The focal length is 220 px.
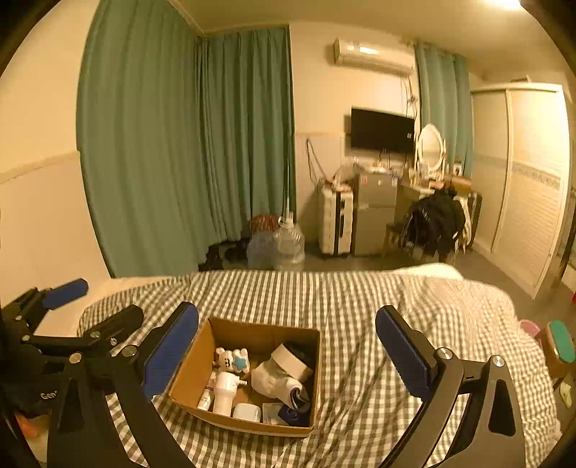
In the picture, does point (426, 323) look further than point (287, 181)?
No

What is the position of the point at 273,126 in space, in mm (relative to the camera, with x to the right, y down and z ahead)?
(-150, -1189, 2067)

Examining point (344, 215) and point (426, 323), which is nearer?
point (426, 323)

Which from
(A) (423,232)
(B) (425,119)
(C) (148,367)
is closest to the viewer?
(C) (148,367)

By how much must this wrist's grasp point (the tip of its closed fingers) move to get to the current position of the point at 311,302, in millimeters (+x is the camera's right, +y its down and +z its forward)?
(58, 119, 425)

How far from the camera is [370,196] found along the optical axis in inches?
74.65

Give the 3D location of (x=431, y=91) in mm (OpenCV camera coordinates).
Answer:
(1668, -1740, 1727)

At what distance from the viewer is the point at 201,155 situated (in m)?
2.047

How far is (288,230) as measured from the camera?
5.852ft

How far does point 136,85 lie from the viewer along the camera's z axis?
825 millimetres

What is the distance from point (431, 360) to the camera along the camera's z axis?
2.48 inches

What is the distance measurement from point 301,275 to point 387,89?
2341 millimetres

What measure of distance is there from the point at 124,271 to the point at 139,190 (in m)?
0.478

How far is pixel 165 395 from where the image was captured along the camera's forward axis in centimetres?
29.2

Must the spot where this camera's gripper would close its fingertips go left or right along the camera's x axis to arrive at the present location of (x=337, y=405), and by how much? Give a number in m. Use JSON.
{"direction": "right", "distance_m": 0.087}

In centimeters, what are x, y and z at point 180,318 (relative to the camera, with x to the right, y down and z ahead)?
(-5.0, 3.6, 9.0)

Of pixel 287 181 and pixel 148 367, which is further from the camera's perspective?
pixel 287 181

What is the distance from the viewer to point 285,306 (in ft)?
1.797

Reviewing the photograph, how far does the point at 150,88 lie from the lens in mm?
971

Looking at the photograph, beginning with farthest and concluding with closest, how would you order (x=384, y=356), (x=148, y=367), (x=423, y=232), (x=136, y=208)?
(x=423, y=232) > (x=136, y=208) > (x=384, y=356) > (x=148, y=367)

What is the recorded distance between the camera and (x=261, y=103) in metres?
1.984

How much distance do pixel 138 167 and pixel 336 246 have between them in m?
1.748

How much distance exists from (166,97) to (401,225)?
2054 mm

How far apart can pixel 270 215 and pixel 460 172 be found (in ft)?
8.019

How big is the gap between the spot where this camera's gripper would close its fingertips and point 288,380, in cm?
26.8

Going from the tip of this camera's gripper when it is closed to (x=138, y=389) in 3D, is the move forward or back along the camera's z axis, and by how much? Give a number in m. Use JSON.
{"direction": "back", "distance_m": 0.080}

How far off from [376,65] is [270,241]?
2.147 m
